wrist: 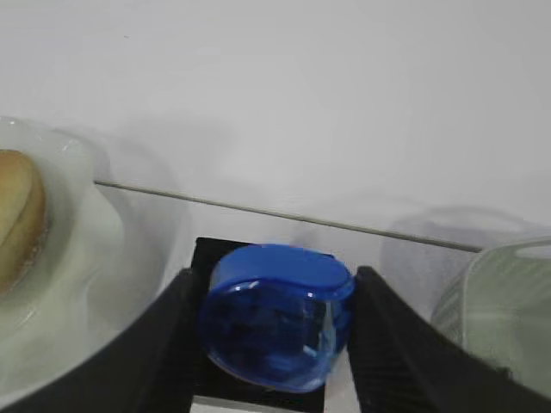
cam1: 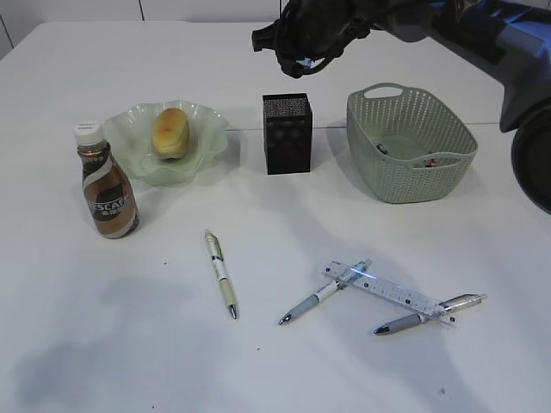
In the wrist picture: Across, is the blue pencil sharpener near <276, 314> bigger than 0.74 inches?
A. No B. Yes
B
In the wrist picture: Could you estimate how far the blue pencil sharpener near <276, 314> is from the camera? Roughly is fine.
4 inches
